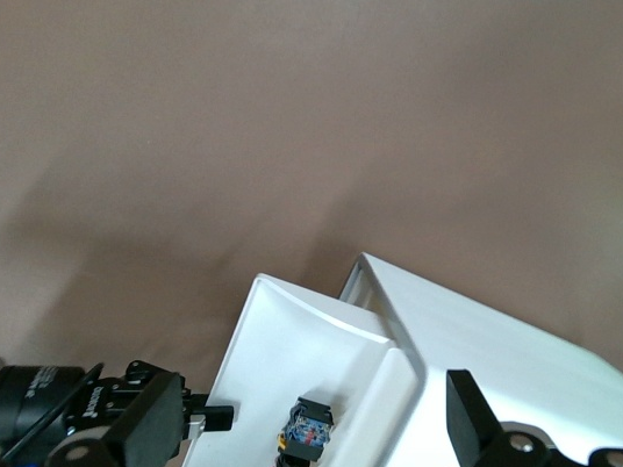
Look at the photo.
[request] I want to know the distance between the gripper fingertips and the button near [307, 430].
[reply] 25.8 centimeters.
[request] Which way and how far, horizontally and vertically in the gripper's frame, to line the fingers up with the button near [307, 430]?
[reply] Left 1.8 centimeters / down 15.1 centimeters.
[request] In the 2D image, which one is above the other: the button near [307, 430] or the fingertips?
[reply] The fingertips.
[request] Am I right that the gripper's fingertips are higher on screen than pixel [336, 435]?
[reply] Yes.
